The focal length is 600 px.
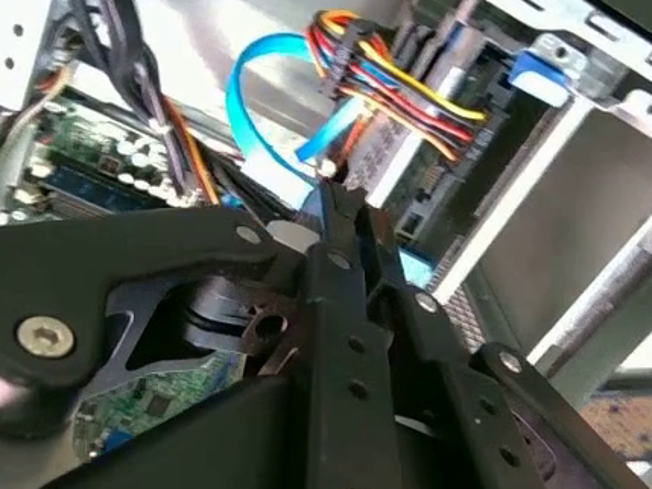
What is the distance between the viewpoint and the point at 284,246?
0.127m

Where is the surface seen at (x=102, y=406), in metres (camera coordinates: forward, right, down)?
(0.421, -0.161, 0.116)

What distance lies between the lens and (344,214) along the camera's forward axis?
147 millimetres

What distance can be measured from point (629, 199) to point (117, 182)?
25.6 centimetres

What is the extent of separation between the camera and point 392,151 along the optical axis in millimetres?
214

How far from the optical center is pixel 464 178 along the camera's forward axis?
20.2cm

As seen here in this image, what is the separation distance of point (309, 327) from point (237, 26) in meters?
0.265

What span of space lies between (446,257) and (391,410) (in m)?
0.141

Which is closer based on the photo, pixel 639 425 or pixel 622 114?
pixel 622 114

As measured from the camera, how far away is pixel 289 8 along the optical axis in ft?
1.047

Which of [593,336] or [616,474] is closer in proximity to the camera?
[616,474]

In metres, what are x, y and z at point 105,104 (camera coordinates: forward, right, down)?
(0.329, -0.122, -0.078)

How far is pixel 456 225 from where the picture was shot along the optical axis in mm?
212

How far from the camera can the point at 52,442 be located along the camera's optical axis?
69mm

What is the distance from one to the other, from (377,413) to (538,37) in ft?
0.455

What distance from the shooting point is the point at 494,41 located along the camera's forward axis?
0.617 ft

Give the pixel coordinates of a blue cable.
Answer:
(236, 104)

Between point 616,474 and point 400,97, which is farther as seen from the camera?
point 400,97
